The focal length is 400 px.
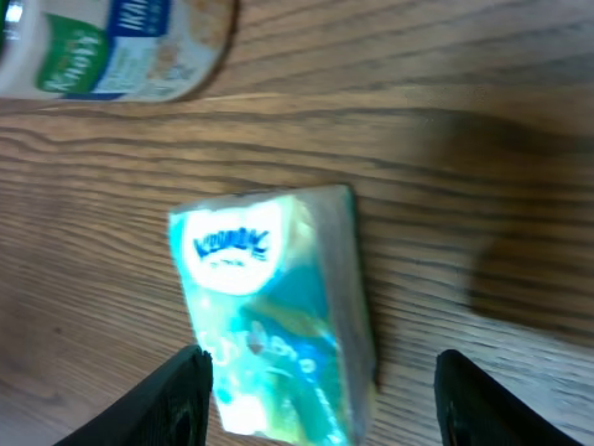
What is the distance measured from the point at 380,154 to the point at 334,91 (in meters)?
0.023

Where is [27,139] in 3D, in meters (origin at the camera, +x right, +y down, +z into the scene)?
(-0.131, -0.041, 0.207)

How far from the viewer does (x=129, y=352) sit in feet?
0.668

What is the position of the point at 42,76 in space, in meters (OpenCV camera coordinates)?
(-0.058, -0.033, 0.096)

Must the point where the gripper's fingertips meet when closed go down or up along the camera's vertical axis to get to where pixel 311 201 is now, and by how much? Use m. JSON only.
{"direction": "up", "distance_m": 0.040}

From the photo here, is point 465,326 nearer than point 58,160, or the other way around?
point 465,326

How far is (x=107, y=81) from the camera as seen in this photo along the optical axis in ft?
0.357

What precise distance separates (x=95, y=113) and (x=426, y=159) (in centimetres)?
14.1

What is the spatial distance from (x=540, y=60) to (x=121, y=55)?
10.1 cm

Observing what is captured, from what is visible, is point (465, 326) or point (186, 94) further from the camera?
point (186, 94)

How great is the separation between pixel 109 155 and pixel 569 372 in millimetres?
183

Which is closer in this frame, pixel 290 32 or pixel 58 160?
pixel 290 32

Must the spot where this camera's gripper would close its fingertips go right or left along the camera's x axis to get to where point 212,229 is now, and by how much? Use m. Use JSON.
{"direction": "left", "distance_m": 0.031}

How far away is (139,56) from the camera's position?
0.351ft

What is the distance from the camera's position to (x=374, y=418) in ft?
0.442

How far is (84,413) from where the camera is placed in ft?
0.796

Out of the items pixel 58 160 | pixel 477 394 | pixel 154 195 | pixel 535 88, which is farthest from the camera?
pixel 58 160

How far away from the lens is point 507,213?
99mm

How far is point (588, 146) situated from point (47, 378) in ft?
0.979

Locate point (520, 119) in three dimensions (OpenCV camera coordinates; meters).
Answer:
(0.054, -0.025, 0.092)

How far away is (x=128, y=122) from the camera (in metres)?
0.166

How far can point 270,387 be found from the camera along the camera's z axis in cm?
11.8

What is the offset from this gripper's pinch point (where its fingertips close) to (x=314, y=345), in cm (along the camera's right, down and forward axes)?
(-0.3, -0.2, 1.2)

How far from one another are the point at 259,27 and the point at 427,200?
0.074 m

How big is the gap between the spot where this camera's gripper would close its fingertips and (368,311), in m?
0.036

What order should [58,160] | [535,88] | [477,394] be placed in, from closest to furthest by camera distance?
[477,394], [535,88], [58,160]

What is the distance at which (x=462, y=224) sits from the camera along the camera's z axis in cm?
10.5
